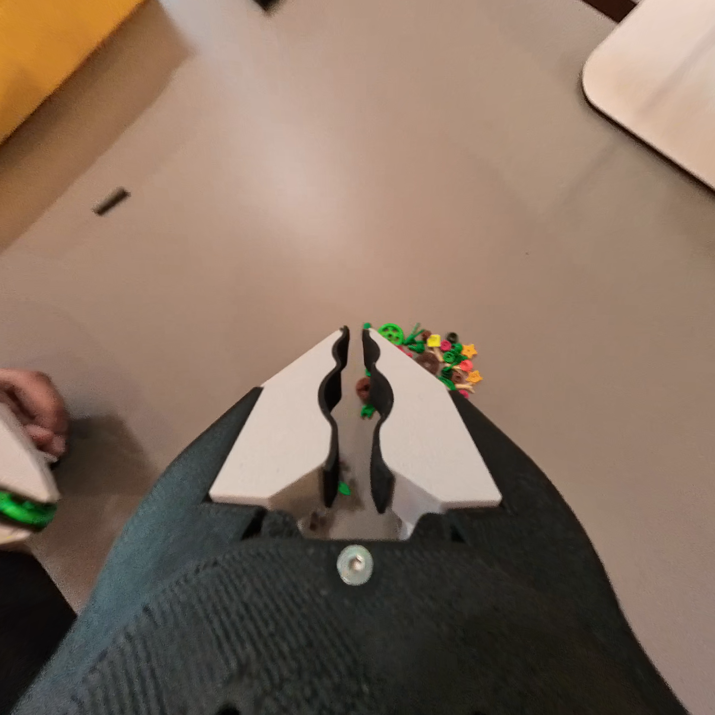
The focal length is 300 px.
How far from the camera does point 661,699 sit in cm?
4.0

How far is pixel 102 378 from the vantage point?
9.24 inches

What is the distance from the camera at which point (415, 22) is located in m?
0.232

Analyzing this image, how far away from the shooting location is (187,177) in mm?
243

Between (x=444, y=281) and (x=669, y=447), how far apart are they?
0.571 feet

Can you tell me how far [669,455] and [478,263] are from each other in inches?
6.67

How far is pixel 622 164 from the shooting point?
20.6 cm

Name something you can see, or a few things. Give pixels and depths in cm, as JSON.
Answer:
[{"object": "grey table", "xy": [348, 193], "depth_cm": 22.7}]

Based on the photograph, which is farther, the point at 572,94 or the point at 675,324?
the point at 572,94

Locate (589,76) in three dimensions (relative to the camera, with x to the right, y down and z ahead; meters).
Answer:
(0.162, -0.196, 0.210)

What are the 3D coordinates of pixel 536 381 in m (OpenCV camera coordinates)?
(0.120, 0.016, 0.200)

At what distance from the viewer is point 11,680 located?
0.206 meters

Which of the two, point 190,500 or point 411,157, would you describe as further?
point 411,157

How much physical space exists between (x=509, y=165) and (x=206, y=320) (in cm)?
25.1

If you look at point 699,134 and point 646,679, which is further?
point 699,134

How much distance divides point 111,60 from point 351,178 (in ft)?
0.802

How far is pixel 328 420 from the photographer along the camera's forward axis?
0.083 m

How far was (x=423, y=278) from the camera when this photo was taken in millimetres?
215
